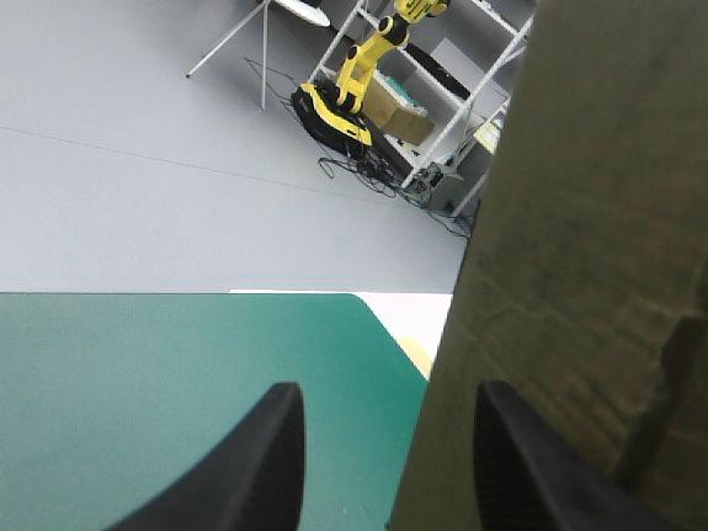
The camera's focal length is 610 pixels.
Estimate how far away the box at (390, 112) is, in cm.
478.9
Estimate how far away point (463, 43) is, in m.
4.684
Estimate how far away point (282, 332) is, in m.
0.875
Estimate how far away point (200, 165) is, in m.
2.928
